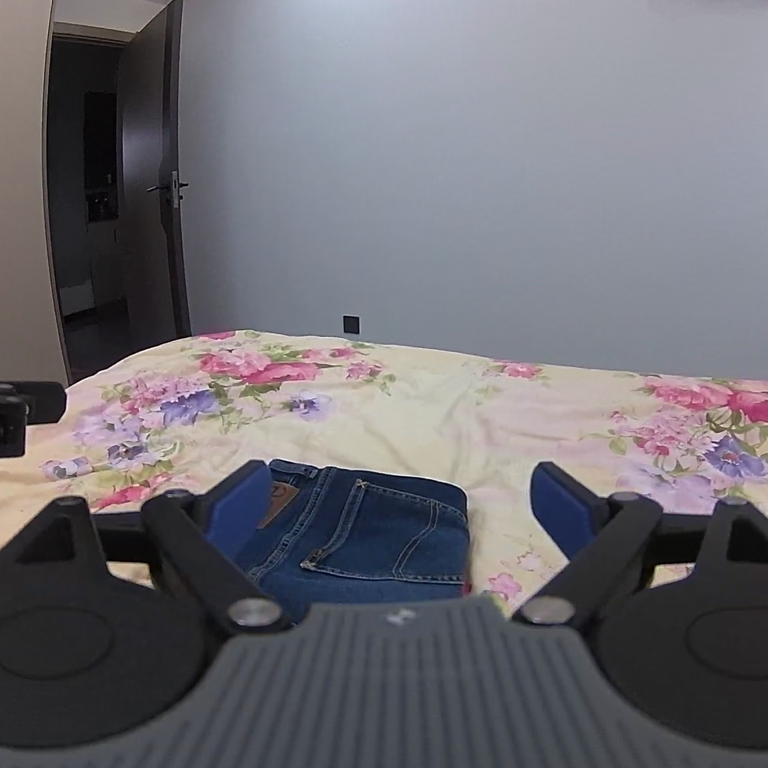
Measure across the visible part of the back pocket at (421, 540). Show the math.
True span ≈ 13.2 cm
Endpoints: (337, 525), (468, 549)
Apparent span = √((468 − 337)² + (549 − 525)²) = 133 px
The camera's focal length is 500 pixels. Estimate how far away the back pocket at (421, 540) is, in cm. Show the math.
Depth = focal length × true span ÷ apparent span = 500 × 13.2 ÷ 133 = 49.6 cm
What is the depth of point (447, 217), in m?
2.083
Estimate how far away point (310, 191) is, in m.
2.311
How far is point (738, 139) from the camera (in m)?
1.499
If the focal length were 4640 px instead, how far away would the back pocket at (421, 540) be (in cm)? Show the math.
Depth = focal length × true span ÷ apparent span = 4640 × 13.2 ÷ 133 = 460.5 cm
